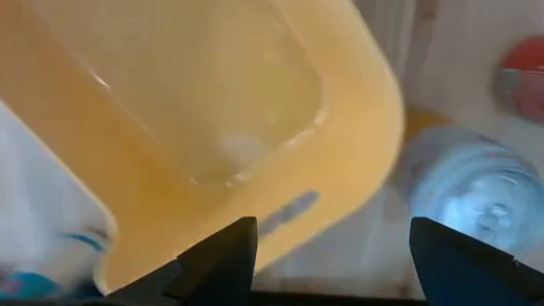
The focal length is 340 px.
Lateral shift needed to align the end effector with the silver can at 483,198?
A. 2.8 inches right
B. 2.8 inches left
A
